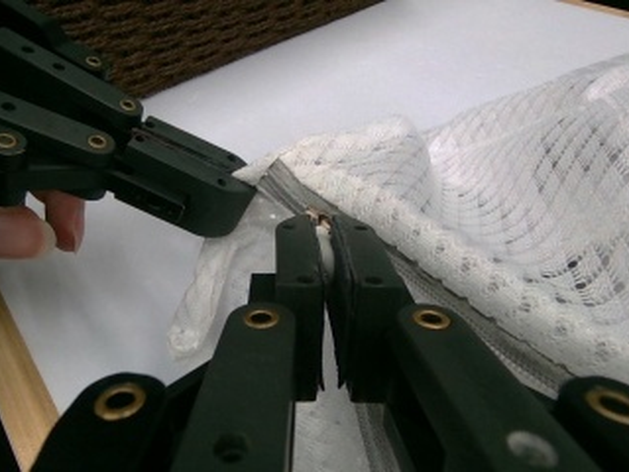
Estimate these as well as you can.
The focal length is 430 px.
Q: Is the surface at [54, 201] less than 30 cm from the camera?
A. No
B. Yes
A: B
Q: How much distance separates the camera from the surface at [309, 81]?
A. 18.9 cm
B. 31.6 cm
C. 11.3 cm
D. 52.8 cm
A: B
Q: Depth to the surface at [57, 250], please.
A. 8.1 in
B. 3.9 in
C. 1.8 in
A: A
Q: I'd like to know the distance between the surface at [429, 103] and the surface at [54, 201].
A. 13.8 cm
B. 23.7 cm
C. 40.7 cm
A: B
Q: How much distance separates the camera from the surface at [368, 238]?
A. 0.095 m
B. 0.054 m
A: A
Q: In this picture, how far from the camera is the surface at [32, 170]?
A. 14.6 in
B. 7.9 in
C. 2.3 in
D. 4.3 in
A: D
